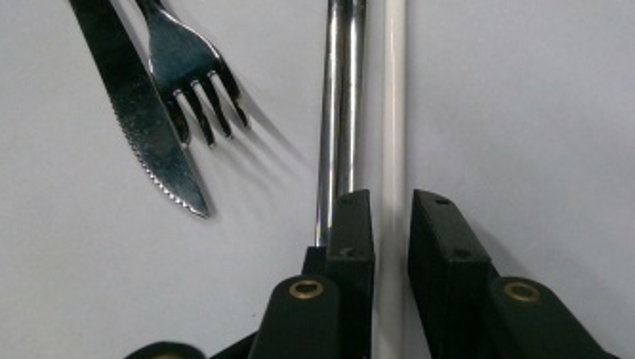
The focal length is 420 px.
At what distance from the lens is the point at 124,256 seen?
0.124 metres

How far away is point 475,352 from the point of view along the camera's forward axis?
69 millimetres

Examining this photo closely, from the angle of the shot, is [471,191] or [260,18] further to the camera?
[260,18]

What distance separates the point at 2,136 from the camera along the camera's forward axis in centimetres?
14.6

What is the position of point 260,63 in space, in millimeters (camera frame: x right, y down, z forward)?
(-19, -38, 141)

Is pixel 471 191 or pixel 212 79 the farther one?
pixel 212 79

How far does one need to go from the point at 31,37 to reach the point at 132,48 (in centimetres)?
4.5

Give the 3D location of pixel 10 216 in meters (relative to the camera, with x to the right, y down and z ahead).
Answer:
(-0.094, 0.012, 0.134)

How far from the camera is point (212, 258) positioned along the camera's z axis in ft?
0.391

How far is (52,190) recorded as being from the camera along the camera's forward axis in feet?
0.445

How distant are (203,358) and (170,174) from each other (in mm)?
80

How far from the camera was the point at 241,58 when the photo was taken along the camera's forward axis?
0.143m

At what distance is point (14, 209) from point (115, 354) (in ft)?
0.193

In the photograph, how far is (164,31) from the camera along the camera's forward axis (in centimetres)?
14.9

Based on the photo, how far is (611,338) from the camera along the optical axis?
0.096 meters

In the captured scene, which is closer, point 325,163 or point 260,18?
point 325,163

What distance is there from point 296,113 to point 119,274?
0.070m
